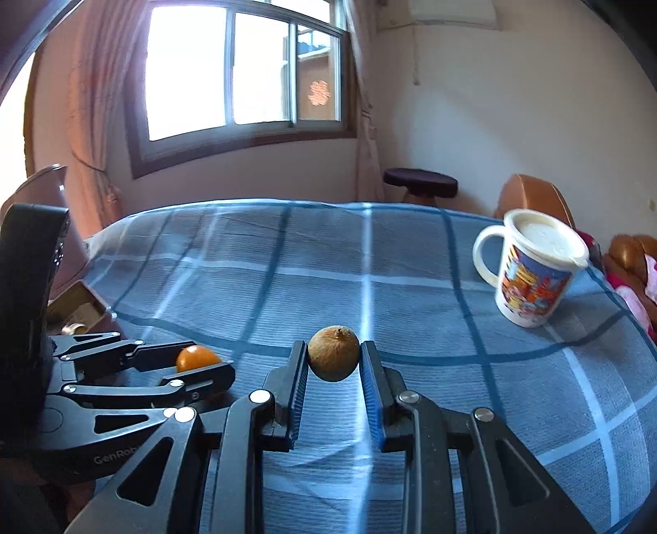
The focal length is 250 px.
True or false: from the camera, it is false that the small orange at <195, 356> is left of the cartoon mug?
false
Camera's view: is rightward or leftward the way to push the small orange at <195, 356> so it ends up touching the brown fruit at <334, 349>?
rightward
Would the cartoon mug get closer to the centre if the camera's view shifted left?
no
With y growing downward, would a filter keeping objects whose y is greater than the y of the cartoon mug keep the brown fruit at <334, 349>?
yes
